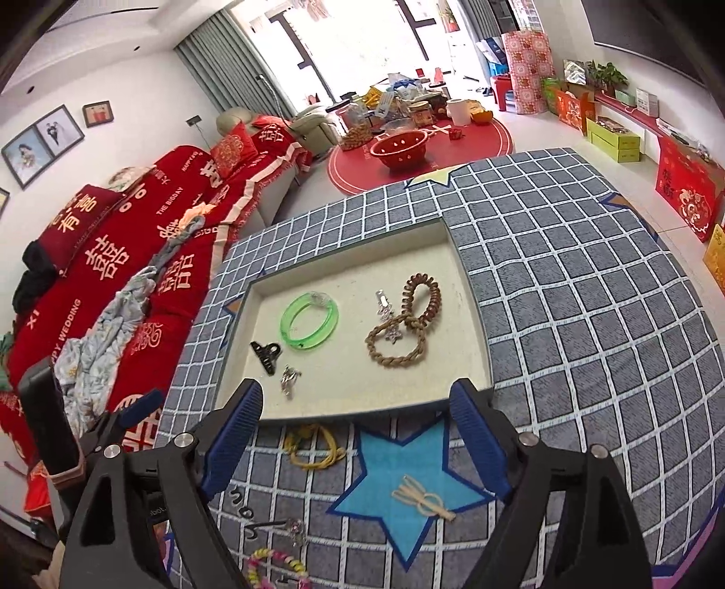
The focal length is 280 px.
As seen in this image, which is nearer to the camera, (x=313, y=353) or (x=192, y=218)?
(x=313, y=353)

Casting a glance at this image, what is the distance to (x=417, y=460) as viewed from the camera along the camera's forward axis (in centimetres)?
19.6

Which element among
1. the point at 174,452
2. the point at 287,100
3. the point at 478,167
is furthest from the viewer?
the point at 287,100

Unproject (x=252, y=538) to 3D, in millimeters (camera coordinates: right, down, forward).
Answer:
(-104, 231, 197)

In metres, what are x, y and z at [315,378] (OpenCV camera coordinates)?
(-0.042, 0.072, 0.284)

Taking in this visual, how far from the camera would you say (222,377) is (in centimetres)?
30.6

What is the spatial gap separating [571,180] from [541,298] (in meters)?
0.24

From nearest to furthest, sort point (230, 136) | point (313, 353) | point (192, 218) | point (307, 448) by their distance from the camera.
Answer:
point (307, 448) < point (313, 353) < point (192, 218) < point (230, 136)

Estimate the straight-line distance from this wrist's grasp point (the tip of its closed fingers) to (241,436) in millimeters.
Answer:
61

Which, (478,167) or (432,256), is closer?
(432,256)

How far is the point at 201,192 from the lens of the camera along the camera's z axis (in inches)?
67.03

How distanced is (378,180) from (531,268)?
625mm

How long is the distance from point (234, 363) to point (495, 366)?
300 mm

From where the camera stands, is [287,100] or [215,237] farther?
[287,100]

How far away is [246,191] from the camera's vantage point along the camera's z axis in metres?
1.41

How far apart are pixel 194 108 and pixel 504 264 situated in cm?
344.3

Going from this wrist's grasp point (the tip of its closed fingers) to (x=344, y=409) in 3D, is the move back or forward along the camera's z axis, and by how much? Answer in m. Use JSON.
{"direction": "forward", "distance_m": 0.120}

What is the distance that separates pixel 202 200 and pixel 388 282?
1.90 metres

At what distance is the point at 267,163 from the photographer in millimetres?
1648

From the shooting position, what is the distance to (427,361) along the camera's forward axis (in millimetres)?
244

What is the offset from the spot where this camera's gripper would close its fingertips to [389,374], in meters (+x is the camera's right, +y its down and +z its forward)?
(0.031, 0.023, 0.124)

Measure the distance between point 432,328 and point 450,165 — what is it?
1.978 feet

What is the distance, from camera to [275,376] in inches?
12.18

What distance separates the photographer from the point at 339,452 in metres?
0.23

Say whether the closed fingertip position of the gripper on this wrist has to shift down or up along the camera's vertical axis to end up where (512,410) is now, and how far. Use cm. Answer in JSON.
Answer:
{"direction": "down", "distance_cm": 4.3}

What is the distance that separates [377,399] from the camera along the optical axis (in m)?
0.24

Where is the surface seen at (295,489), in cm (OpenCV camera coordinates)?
(-5.6, 16.9, 21.9)
